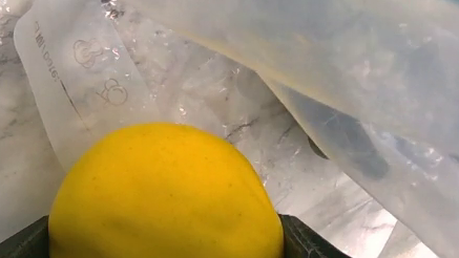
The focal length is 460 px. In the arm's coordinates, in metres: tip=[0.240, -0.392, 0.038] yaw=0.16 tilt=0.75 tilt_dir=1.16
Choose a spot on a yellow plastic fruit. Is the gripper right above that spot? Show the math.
Yellow plastic fruit: at (166, 229)
Going straight down, the gripper lands at: (166, 225)
Offset right in the image: about -0.014 m
Offset up in the image: about 0.012 m
Image right, in the arm's axes = (cos(yaw), sin(yaw)) = (cos(0.16), sin(0.16)) = (0.987, 0.159)
Image up, in the arm's axes = (-sin(yaw), cos(yaw)) = (-0.159, 0.987)
Move = offset right * image right + offset up * image up = -0.014 * (0.987, 0.159) + 0.012 * (-0.159, 0.987) = (-0.016, 0.010) m
New position = tip + move = (0.240, -0.392) + (-0.016, 0.010) = (0.224, -0.382) m
Length of the move = sqrt((-0.016)^2 + 0.010^2) = 0.019 m
Lined up (within 0.02 m)? 0.019 < 0.02, so yes
